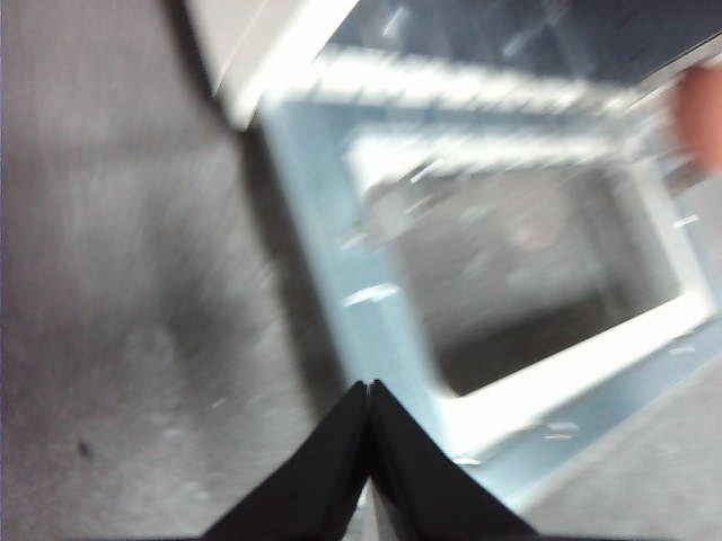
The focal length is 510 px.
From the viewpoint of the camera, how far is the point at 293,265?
0.213 m

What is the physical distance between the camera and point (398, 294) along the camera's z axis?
7.32 inches

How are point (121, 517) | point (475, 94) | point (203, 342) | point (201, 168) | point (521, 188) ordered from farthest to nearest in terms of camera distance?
point (521, 188) → point (475, 94) → point (201, 168) → point (203, 342) → point (121, 517)

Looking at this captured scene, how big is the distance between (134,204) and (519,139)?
20.4cm

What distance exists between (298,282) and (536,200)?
186 millimetres

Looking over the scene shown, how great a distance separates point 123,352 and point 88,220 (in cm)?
4.7

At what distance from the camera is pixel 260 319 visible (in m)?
0.196

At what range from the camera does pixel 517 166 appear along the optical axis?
1.071 ft

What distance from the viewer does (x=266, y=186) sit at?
217mm

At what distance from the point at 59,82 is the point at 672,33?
0.338m

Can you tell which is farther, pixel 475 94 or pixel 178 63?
pixel 475 94

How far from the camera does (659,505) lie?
30.1cm

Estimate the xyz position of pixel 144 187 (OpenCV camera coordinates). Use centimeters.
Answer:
(-8.2, -3.1, 18.8)

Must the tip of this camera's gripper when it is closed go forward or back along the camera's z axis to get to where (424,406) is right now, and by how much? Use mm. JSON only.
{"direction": "forward", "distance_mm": 55}

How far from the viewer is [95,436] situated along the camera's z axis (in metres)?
0.155

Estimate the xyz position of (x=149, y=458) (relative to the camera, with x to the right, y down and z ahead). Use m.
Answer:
(-0.069, 0.059, 0.161)

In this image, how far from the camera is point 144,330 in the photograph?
172 mm

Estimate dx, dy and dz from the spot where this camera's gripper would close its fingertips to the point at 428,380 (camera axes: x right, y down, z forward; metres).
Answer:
(0.020, 0.009, 0.059)

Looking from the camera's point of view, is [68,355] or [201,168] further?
[201,168]

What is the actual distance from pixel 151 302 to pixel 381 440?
4.56 inches

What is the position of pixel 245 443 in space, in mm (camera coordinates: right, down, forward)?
(-43, 60, 178)

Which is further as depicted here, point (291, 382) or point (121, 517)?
point (291, 382)

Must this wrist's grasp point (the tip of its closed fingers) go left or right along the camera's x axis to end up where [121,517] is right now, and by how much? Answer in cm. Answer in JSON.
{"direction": "left", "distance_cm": 7.4}

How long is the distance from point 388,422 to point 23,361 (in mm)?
119

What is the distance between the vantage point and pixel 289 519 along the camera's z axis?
70mm

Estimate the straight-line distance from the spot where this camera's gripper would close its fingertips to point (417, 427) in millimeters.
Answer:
31

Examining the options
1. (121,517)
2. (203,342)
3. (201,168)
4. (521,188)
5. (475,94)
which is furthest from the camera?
(521,188)
